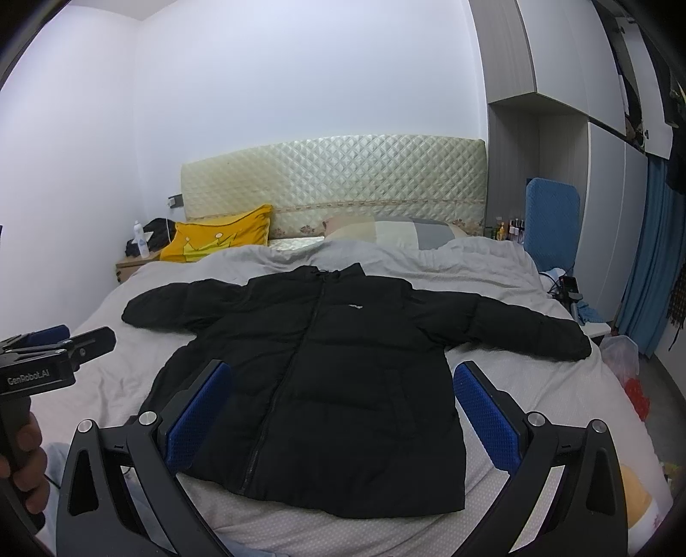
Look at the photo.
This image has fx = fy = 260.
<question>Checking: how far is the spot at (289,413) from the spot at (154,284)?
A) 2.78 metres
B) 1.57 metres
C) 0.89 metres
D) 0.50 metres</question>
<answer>C)</answer>
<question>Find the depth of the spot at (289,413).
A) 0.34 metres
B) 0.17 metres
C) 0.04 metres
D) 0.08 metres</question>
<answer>A)</answer>
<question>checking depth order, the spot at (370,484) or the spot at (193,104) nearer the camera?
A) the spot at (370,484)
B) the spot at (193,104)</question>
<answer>A)</answer>
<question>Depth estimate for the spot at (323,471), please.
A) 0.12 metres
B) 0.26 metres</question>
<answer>B)</answer>
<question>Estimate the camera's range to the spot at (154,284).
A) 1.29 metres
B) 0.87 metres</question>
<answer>B)</answer>
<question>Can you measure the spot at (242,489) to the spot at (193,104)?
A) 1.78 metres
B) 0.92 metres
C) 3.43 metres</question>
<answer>A)</answer>
